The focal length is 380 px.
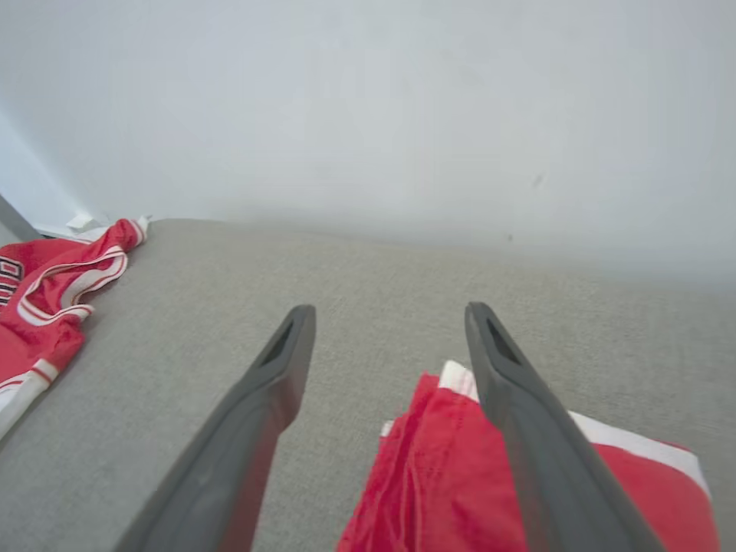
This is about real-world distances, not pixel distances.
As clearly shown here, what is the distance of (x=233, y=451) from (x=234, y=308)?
0.313m

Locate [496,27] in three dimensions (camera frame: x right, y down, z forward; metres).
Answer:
(0.121, -0.234, 0.356)

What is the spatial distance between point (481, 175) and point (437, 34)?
15.4cm

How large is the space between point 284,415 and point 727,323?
309 millimetres

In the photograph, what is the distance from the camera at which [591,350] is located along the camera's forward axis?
242 mm

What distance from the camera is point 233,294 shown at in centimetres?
38.1

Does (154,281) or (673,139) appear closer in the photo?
(673,139)

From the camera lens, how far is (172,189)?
0.795 metres

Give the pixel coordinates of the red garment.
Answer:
(448,475)

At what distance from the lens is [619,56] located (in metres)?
0.320

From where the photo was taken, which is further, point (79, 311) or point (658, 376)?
point (79, 311)

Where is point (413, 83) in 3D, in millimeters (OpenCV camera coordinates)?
(51, -214, 428)

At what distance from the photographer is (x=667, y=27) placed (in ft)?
0.955

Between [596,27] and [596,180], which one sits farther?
[596,180]

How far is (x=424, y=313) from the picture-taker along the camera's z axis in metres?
0.304

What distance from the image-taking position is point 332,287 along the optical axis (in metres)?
0.355

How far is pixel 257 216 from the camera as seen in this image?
0.719 meters

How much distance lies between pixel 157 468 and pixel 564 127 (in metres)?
0.464
